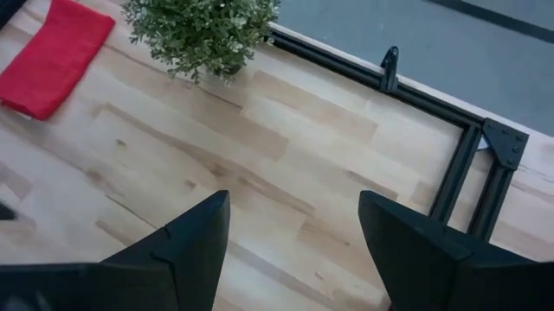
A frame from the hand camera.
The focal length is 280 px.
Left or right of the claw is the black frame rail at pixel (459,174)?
right
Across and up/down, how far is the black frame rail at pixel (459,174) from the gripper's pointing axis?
right by 10.0 inches, down by 4.3 inches
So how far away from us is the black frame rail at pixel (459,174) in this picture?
15.8 inches
